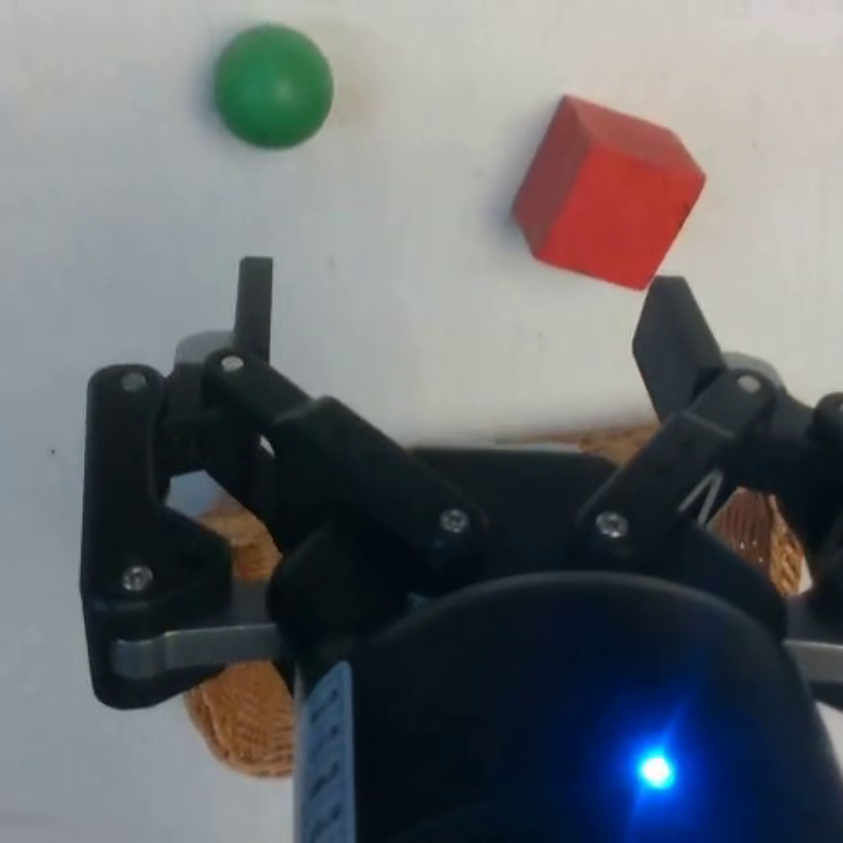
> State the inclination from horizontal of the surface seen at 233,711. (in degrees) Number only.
67
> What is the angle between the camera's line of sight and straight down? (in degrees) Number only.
37
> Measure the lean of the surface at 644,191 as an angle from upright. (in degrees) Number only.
87
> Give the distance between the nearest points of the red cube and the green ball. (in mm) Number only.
89
